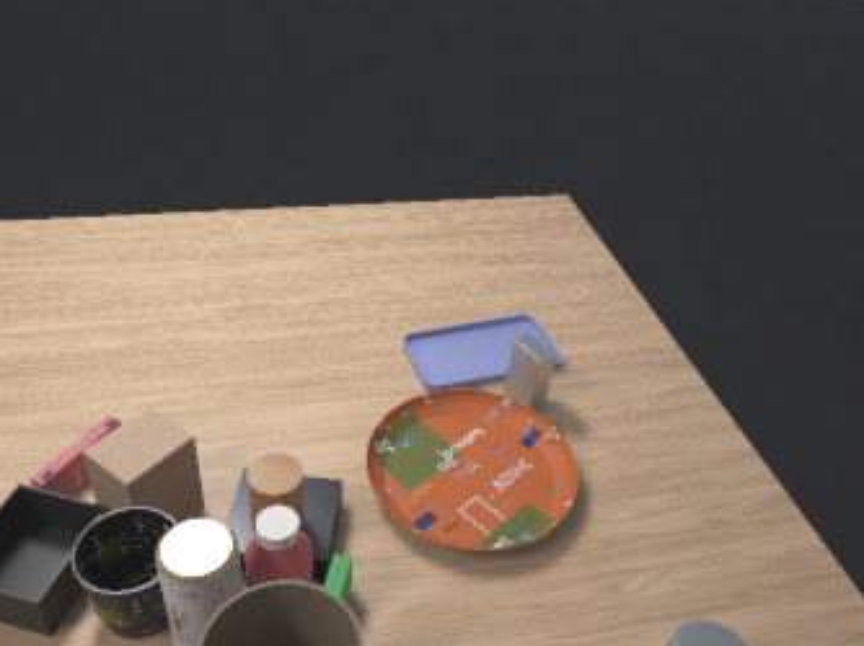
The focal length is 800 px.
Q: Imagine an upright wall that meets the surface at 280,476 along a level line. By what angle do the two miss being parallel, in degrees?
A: 89
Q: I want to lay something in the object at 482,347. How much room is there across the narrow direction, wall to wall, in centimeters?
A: 8.9
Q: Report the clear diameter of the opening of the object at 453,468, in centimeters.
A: 19.8
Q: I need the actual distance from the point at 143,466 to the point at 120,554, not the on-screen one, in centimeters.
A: 7.5
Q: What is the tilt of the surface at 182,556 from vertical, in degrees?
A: 89
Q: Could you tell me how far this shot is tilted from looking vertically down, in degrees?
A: 52
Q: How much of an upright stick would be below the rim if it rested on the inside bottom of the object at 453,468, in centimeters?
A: 1.8
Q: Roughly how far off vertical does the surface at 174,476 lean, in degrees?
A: 0
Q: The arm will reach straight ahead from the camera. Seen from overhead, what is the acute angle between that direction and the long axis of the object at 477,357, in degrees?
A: 65
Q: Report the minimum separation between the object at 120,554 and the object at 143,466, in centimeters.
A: 0.8
